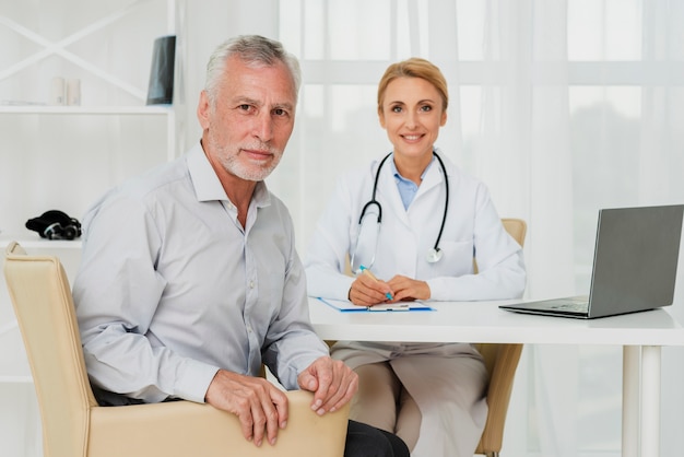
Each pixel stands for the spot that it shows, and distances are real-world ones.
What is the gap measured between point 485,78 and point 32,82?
1.57 meters

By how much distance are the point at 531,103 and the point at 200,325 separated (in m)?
2.03

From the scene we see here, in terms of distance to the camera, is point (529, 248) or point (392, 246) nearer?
point (392, 246)

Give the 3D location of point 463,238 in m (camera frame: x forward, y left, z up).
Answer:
(2.46, -0.32, -0.03)

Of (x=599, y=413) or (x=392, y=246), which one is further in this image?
(x=599, y=413)

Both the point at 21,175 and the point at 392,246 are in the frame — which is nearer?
the point at 392,246

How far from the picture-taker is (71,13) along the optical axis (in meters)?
3.24

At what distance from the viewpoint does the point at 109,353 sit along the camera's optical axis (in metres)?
1.49

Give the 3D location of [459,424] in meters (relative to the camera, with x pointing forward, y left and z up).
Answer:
(2.14, -0.27, -0.44)

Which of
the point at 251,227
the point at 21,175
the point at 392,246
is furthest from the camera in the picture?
the point at 21,175

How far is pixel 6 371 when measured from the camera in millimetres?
2986

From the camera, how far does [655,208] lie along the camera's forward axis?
1.97m

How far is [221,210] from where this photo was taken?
5.58 feet

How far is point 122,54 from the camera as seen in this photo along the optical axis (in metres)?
3.24

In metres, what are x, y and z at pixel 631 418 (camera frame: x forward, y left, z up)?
(2.15, -0.66, -0.43)

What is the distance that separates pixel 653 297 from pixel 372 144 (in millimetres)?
1497

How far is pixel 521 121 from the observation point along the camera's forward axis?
3.32 m

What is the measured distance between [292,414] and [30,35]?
2.09 meters

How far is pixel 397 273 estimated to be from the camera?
95.9 inches

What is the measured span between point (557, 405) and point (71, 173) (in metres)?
1.90

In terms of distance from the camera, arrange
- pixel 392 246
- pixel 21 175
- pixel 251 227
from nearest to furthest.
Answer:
1. pixel 251 227
2. pixel 392 246
3. pixel 21 175

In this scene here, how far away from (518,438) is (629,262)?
1595 mm

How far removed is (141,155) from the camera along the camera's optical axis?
327 centimetres
